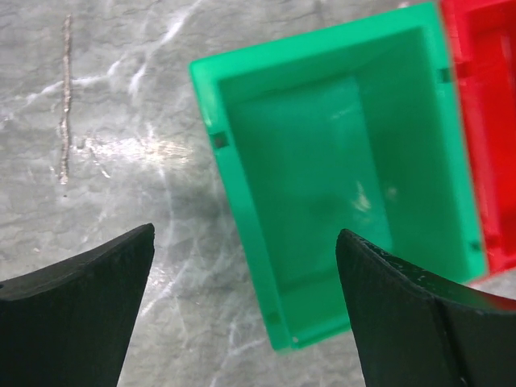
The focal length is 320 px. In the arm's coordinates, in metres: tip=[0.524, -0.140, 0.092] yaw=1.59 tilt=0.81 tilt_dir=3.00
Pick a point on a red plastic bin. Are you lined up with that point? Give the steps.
Red plastic bin: pixel (493, 96)
Going straight down, the gripper lands at: (244, 233)
Offset right in the picture ≈ 0.198 m
Offset up in the picture ≈ 0.087 m
Picture right, in the arm's axes = (cos(yaw), sin(yaw)) = (cos(1.59), sin(1.59)) = (-0.019, 1.000)
Picture up, in the arm's axes = (-sin(yaw), cos(yaw)) = (-1.000, -0.019)
Move = offset right × picture right + offset up × picture up = 0.198 × (-0.019, 1.000) + 0.087 × (-1.000, -0.019) = (-0.091, 0.196) m
Goal = tip + move = (0.524, -0.140) + (-0.091, 0.196) = (0.433, 0.056) m
Length of the move = √((-0.091)² + 0.196²) = 0.216 m
Lined up (within 0.02 m)? 0.216 ≥ 0.02, so no
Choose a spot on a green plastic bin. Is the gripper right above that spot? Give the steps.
Green plastic bin: pixel (332, 122)
Going straight down, the gripper lands at: (244, 233)
Offset right in the picture ≈ 0.071 m
Offset up in the picture ≈ 0.064 m
Picture right, in the arm's axes = (cos(yaw), sin(yaw)) = (cos(1.59), sin(1.59)) = (-0.019, 1.000)
Picture up, in the arm's axes = (-sin(yaw), cos(yaw)) = (-1.000, -0.019)
Move = offset right × picture right + offset up × picture up = 0.071 × (-0.019, 1.000) + 0.064 × (-1.000, -0.019) = (-0.065, 0.070) m
Goal = tip + move = (0.524, -0.140) + (-0.065, 0.070) = (0.459, -0.070) m
Length of the move = √((-0.065)² + 0.070²) = 0.096 m
Lined up (within 0.02 m)? 0.096 ≥ 0.02, so no
